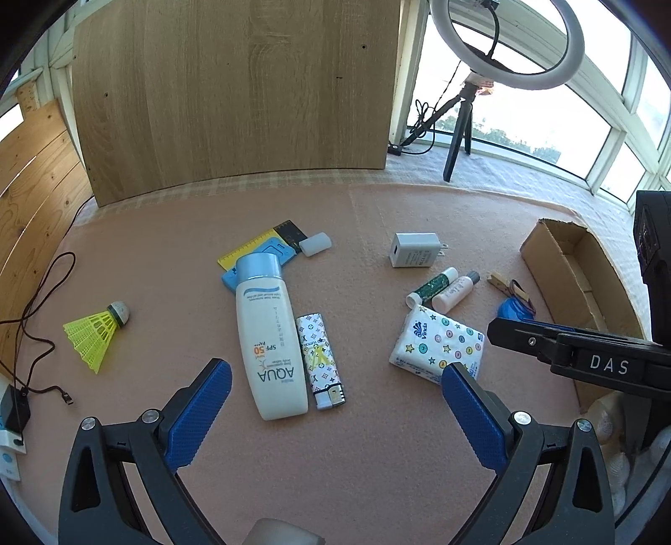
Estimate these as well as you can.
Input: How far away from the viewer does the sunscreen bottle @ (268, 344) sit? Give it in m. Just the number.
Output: 0.188
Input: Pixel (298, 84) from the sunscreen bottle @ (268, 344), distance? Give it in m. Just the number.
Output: 0.342
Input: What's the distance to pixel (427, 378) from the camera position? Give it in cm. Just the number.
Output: 19.9
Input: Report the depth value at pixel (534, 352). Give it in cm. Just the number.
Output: 11.8
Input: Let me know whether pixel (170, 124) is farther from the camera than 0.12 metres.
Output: yep
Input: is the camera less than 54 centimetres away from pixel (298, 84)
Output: yep
